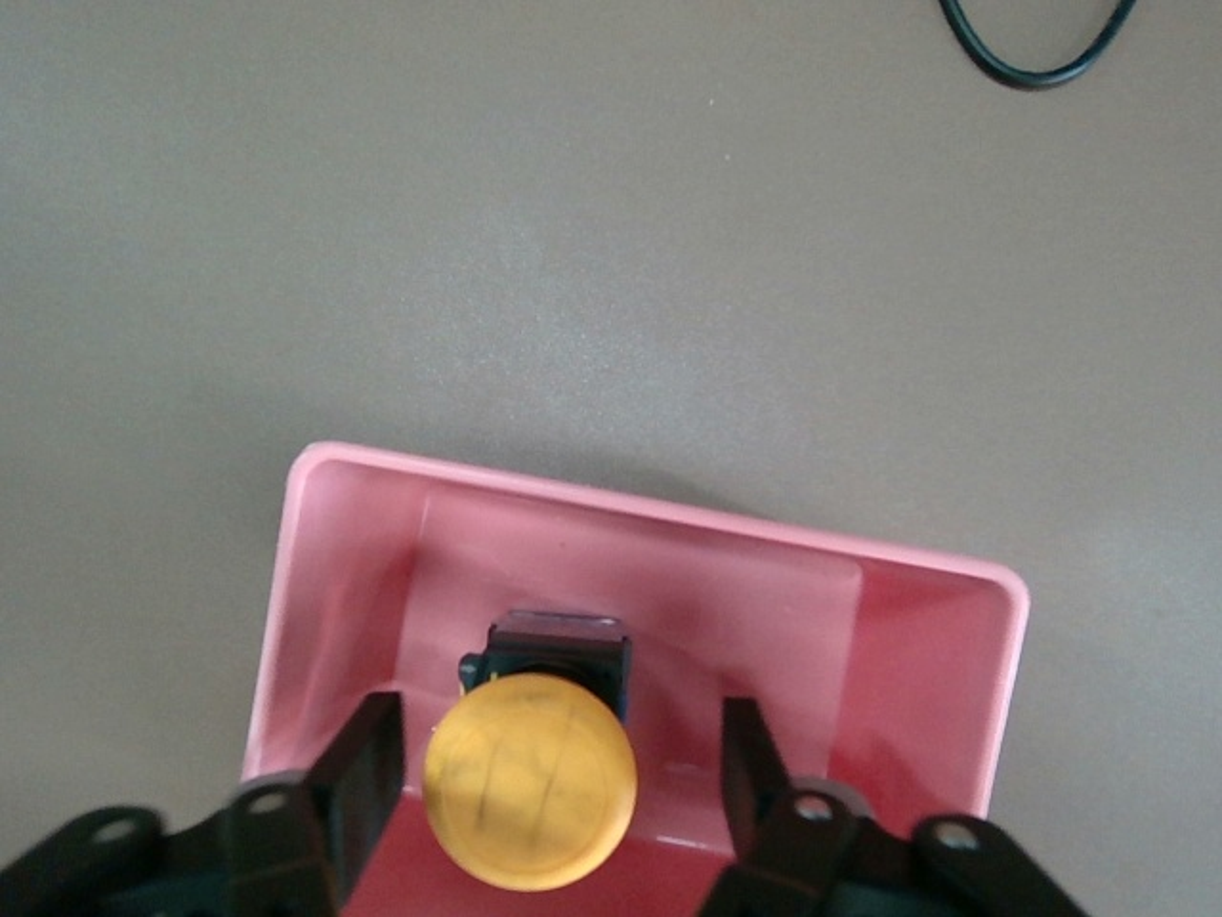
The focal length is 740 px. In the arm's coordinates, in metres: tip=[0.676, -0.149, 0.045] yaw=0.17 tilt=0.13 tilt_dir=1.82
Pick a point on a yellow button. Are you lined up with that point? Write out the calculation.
Yellow button: at (531, 784)
Where the gripper would land: (567, 730)
Offset right in the picture: about -0.004 m
Offset up in the picture: about 0.003 m
Picture right, in the arm's axes = (cos(yaw), sin(yaw)) = (cos(0.17), sin(0.17)) = (0.986, 0.169)
Picture up, in the arm's axes = (-sin(yaw), cos(yaw)) = (-0.169, 0.986)
Move = offset right * picture right + offset up * picture up = -0.004 * (0.986, 0.169) + 0.003 * (-0.169, 0.986) = (-0.004, 0.002) m
Goal = tip + move = (0.676, -0.149) + (-0.004, 0.002) = (0.672, -0.147) m
Distance to move = sqrt((-0.004)^2 + 0.002^2) = 0.004 m
Lined up (within 0.02 m)? 0.004 < 0.02, so yes
